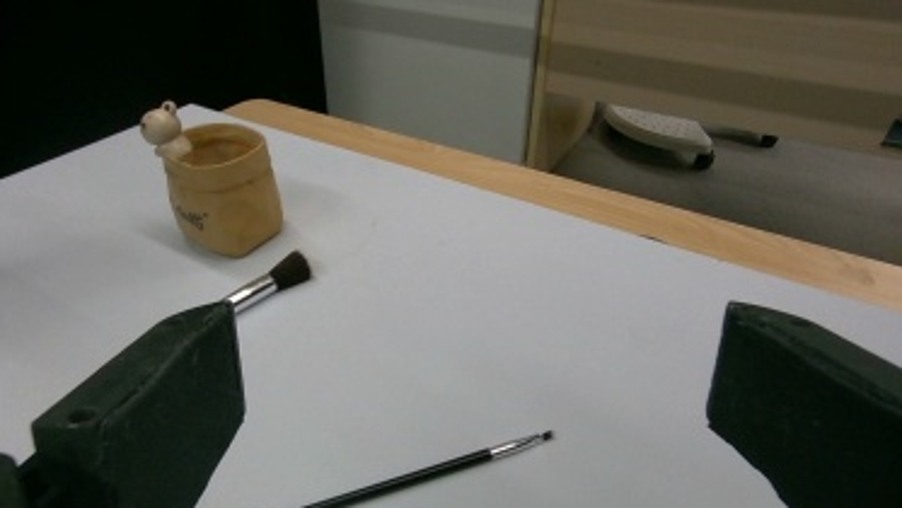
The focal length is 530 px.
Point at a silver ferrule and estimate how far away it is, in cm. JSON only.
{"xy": [259, 289], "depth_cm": 35.4}
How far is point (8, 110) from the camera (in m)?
1.000
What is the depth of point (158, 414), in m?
0.069
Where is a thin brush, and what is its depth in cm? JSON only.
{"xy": [291, 272], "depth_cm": 36.3}
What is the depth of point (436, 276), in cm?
37.7
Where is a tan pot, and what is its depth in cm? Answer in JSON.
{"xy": [223, 189], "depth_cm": 36.1}
